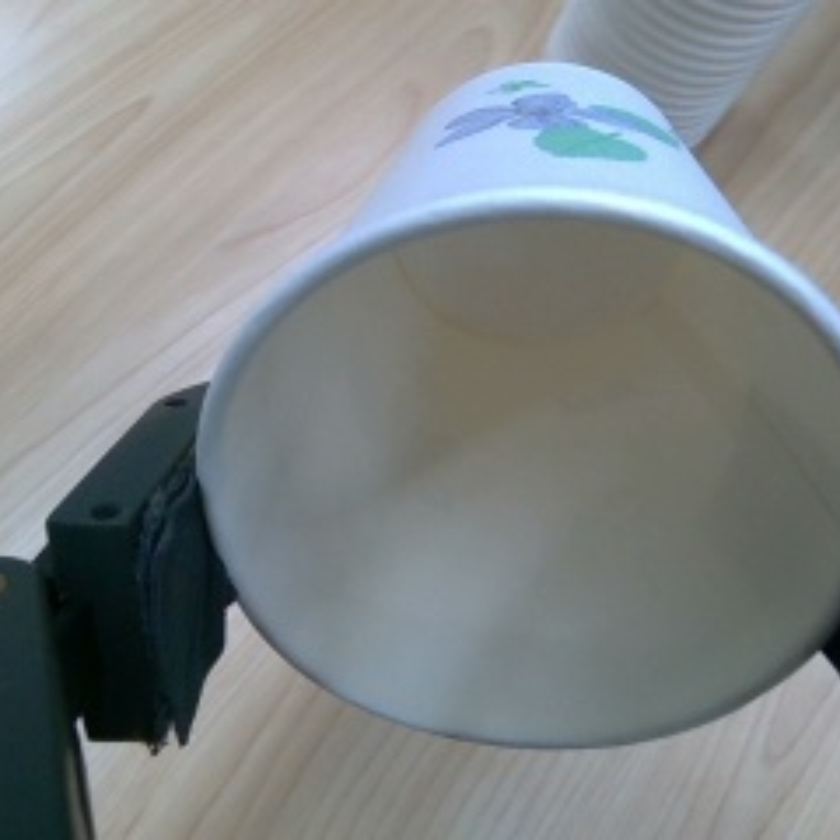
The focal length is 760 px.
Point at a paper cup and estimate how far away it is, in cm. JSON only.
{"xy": [547, 435], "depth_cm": 11.9}
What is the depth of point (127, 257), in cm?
23.5
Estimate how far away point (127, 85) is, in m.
0.26
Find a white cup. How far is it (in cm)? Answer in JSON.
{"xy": [684, 47], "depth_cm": 24.1}
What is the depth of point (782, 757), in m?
0.22
